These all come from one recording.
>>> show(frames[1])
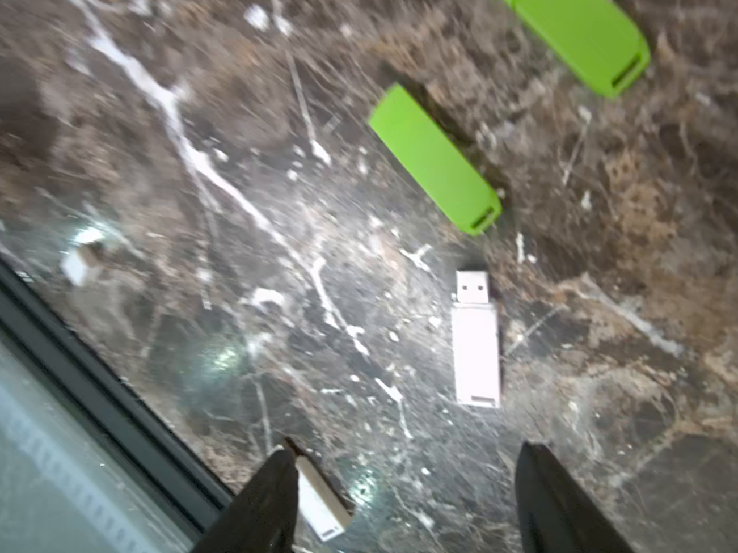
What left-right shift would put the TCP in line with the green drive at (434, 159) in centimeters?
right: 0.8 cm
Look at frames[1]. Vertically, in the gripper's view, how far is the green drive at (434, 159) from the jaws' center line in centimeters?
up: 5.4 cm
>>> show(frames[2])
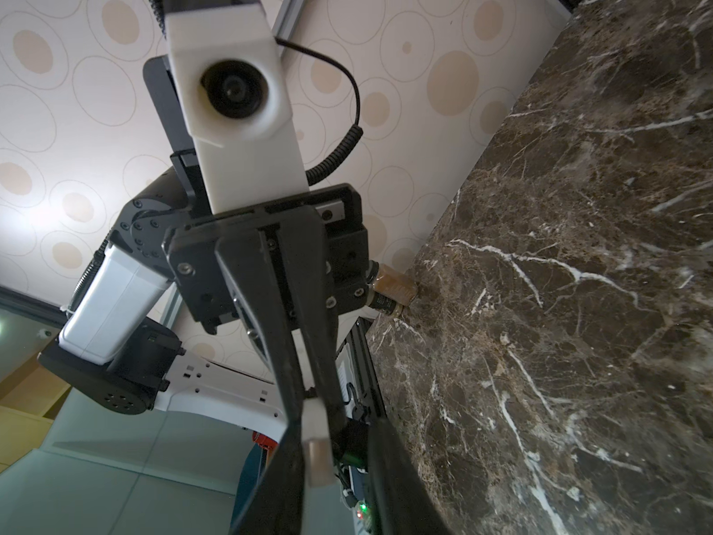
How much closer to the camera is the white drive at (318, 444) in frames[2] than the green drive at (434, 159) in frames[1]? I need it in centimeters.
5.2 cm
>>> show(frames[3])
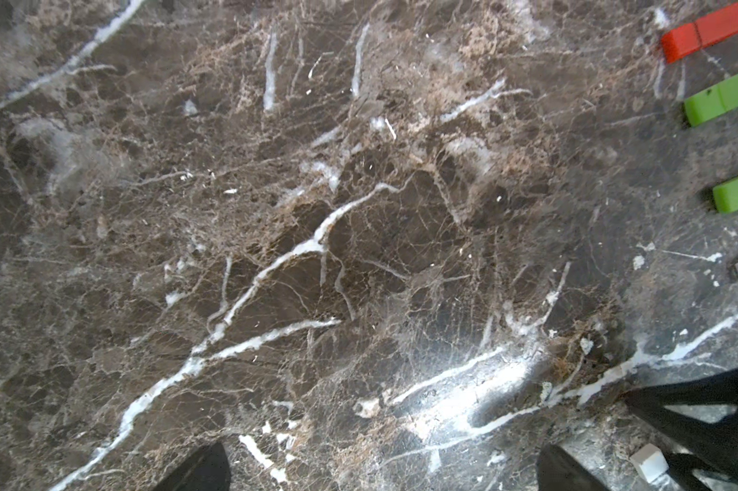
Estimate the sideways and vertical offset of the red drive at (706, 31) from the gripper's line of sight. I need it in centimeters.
right: 20.8 cm and up: 13.1 cm
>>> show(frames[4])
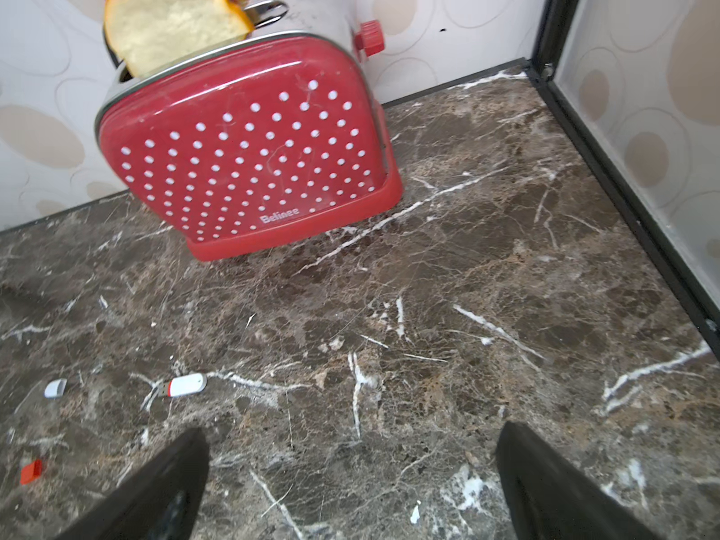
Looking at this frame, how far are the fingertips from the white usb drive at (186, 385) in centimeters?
30.2 cm
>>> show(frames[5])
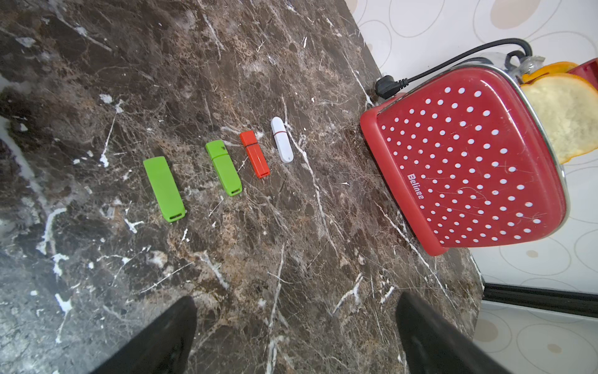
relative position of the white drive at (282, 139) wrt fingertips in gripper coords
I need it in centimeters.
left: 2.4 cm, up: 1.5 cm and forward: 21.1 cm
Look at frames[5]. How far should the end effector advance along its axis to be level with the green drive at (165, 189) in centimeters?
10.8 cm
